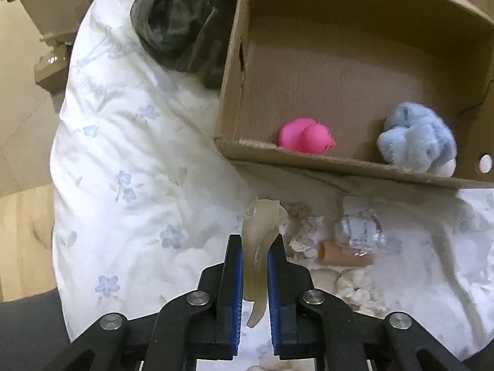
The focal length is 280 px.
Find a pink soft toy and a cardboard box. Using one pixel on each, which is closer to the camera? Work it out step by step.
Pink soft toy: pixel (304, 136), depth: about 24.8 cm
Cardboard box: pixel (51, 69), depth: about 73.5 cm
Depths: 24.8 < 73.5
Answer: pink soft toy
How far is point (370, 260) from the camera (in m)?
0.234
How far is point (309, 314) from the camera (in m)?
0.072
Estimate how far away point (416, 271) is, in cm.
24.0
